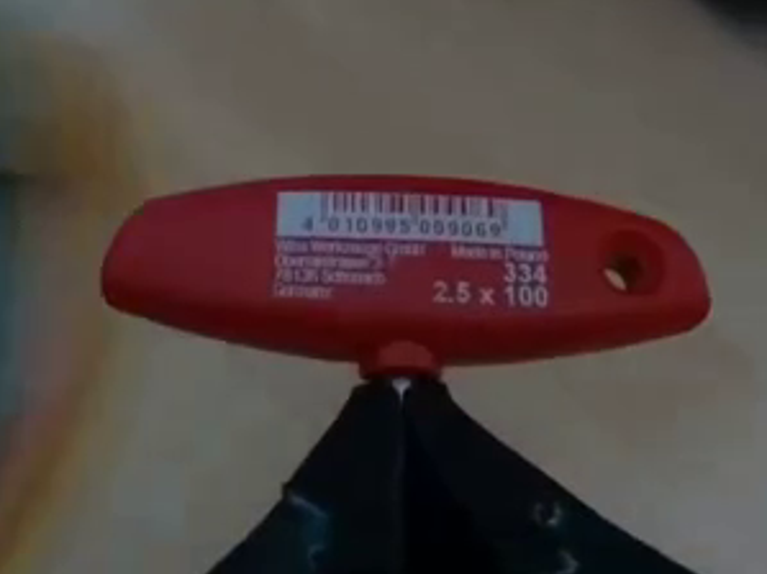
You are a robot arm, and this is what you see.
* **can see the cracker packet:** no
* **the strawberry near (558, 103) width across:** no strawberry visible
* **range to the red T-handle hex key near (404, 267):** 10.5 cm
